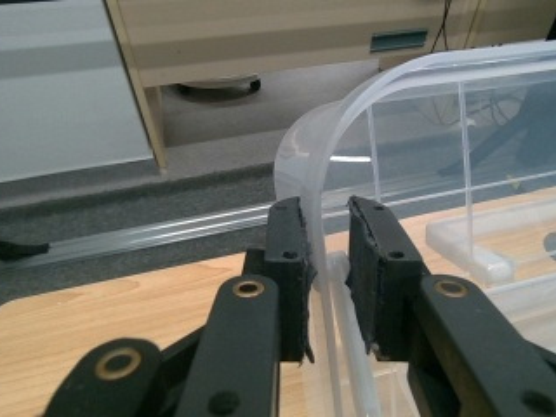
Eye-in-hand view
From the viewpoint of this photo, point 106,376 is 5 centimeters away.
In the comparison between point 261,178 and point 454,289, the closer to the camera is point 454,289.
A string stretched from point 16,211 to point 240,325 would measure 151 centimeters.
Point 245,200 is at a depth of 131 centimeters.
The real-world distance between point 245,200 and point 454,289 is approximately 124 centimeters.
Seen from the camera, point 240,325 lies at a depth of 6 centimeters.
